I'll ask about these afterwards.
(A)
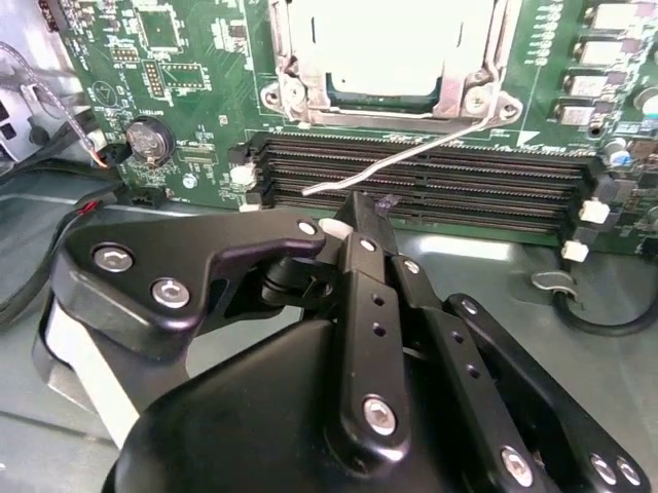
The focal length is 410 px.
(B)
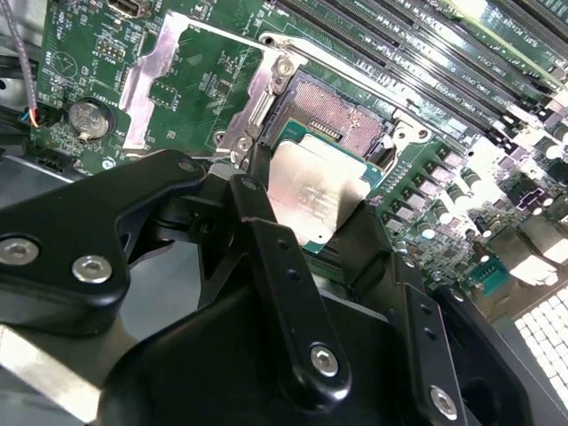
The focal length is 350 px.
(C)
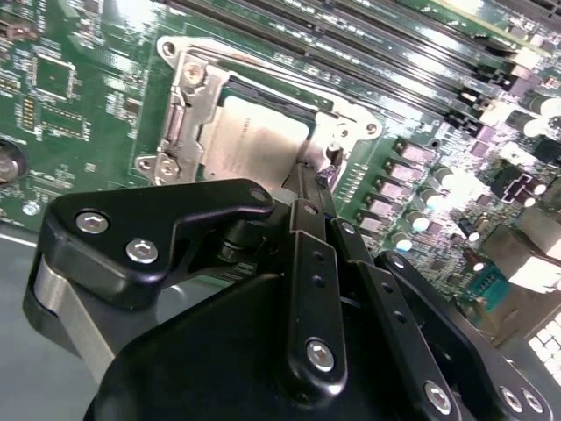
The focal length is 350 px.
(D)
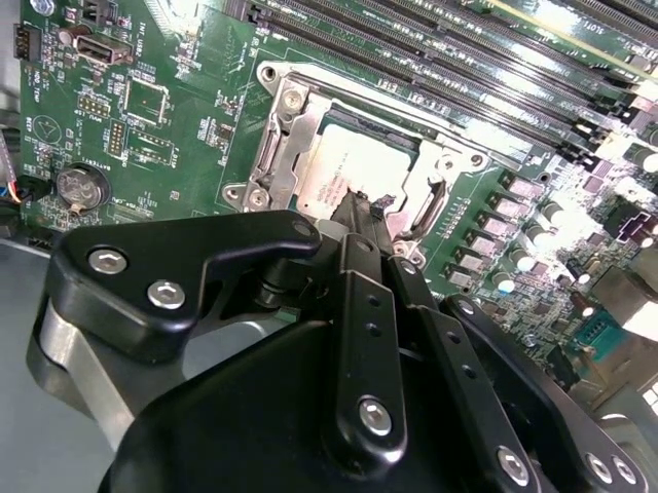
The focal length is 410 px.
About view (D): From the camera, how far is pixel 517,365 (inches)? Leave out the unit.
4.0
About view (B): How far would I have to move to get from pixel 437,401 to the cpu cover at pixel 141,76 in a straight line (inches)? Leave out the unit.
5.2
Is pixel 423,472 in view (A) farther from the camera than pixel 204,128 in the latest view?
No.
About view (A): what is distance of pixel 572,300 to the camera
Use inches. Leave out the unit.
6.7
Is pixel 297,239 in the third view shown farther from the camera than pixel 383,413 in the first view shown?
Yes.
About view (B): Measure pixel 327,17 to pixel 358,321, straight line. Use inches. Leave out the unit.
5.3
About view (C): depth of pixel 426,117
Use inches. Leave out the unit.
6.1
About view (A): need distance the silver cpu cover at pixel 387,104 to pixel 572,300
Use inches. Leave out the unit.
4.4
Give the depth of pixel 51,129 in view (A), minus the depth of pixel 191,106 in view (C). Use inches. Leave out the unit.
3.5
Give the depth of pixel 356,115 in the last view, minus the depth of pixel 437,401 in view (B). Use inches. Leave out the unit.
3.9
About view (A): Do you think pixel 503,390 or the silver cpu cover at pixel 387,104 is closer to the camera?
pixel 503,390
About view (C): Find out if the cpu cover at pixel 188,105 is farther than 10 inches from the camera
No.
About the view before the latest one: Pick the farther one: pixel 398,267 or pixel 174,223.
pixel 398,267
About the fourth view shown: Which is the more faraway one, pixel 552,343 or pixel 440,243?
pixel 552,343
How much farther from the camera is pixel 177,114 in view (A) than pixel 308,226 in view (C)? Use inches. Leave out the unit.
3.1
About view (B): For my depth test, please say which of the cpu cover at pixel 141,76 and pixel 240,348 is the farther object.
cpu cover at pixel 141,76
